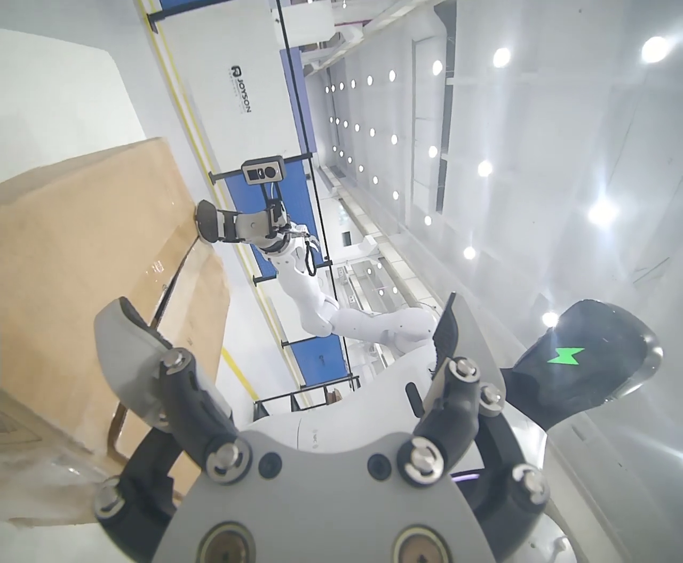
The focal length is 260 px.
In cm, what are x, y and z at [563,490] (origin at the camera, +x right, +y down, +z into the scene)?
(318.0, 274.5, 305.6)

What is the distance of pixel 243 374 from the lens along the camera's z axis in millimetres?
2572

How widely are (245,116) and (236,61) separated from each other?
1.475 feet

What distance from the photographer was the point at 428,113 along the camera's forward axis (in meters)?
4.898

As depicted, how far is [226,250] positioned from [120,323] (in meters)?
3.032

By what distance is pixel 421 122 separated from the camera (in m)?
5.109

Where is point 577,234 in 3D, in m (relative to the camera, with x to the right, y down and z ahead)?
(3.420, -0.698, 3.288)

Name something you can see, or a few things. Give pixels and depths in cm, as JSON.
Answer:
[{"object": "box", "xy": [80, 251], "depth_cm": 13.9}]

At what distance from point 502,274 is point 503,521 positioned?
17.850 feet

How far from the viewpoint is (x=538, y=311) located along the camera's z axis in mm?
4009

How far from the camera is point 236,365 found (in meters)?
2.474

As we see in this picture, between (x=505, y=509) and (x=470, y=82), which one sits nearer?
(x=505, y=509)

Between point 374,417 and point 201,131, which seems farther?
point 201,131

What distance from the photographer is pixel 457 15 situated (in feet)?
12.422

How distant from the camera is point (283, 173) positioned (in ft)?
1.352

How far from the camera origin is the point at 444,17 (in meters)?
3.938

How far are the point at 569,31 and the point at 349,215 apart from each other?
4759 mm

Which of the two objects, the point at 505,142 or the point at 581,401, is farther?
the point at 505,142
